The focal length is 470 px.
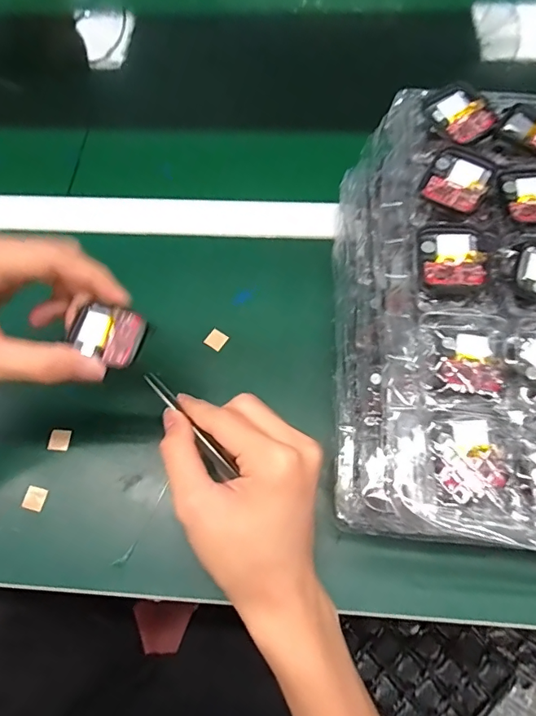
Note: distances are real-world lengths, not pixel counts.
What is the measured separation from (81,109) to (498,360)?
1.419m

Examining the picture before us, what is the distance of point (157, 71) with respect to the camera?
136.0 centimetres

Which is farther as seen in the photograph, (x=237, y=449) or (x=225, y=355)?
(x=225, y=355)

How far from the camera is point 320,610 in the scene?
0.914 ft

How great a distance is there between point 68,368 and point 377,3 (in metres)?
0.720

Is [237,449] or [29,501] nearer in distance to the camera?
[237,449]

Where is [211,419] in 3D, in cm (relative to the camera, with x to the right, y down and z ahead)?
(-3.4, 3.7, 28.4)

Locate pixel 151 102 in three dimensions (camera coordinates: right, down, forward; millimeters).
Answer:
(-350, -765, 1403)

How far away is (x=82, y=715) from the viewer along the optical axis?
435 mm

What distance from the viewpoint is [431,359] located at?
254mm

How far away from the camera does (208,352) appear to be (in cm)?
38.6

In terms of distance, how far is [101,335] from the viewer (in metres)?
0.279

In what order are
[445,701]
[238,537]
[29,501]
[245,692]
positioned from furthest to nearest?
[445,701], [245,692], [29,501], [238,537]

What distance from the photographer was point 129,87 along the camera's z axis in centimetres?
136.5

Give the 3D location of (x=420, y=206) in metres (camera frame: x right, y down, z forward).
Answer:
(0.092, -0.091, 0.281)

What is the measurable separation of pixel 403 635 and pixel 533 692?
0.238m

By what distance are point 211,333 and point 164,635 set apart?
1.605 ft

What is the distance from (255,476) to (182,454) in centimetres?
4.9

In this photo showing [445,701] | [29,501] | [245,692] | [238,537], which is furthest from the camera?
[445,701]

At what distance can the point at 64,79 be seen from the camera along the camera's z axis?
1.256m

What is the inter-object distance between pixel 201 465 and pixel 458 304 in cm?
17.2

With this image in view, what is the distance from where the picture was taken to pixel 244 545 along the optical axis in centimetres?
25.5

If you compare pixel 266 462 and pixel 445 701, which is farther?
pixel 445 701
